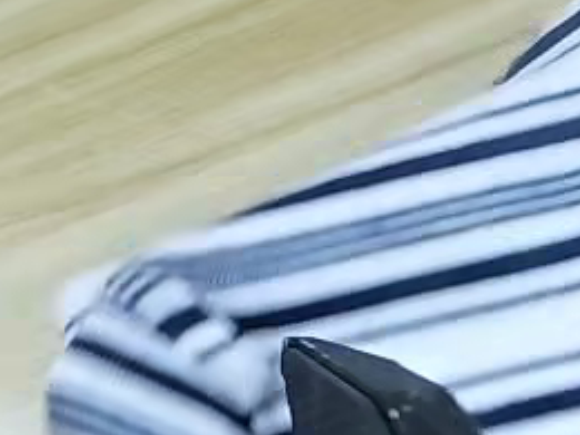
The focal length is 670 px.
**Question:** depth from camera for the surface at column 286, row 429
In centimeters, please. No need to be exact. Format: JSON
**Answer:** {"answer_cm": 11}

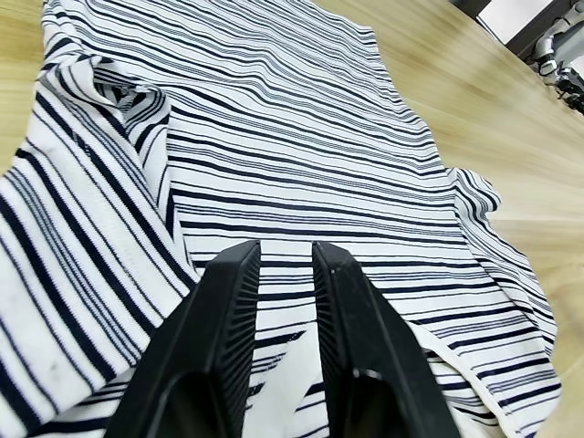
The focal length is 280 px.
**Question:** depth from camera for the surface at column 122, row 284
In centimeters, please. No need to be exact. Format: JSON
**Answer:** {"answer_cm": 10}

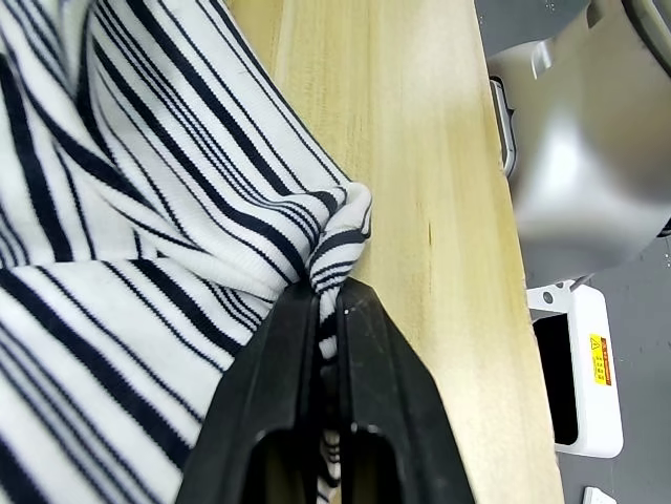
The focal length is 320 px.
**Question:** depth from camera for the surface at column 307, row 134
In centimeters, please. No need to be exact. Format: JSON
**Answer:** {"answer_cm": 11}

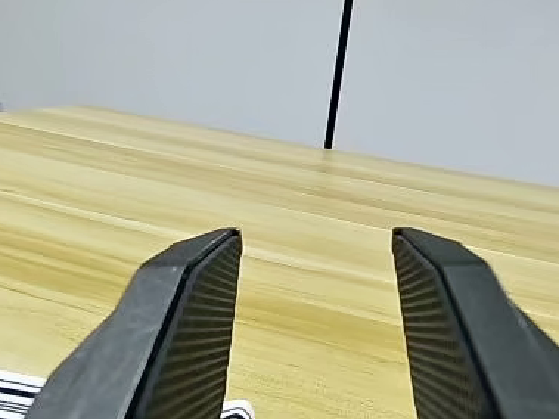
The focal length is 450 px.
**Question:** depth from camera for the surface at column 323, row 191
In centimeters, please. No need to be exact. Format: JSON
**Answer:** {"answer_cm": 64}

